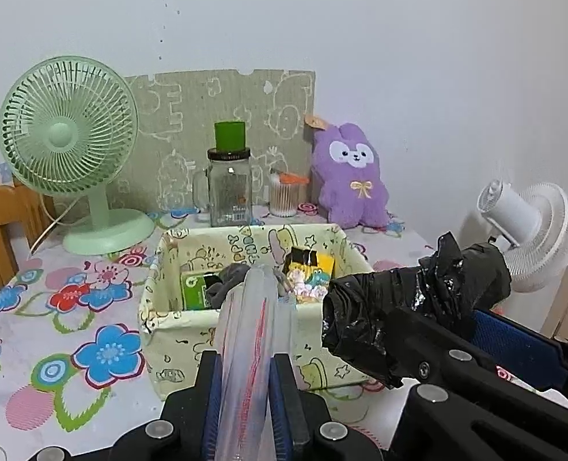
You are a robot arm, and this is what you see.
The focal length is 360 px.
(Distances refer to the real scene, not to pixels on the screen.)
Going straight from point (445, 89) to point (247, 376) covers 83.9 cm.
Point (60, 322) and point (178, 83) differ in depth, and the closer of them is point (60, 322).
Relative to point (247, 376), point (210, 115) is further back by 55.6 cm.
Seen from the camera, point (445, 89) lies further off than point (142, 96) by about 12.2 cm.
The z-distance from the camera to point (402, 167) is 79.1 cm.
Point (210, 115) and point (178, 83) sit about 9.2 cm from each other.
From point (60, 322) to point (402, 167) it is 74.4 cm.
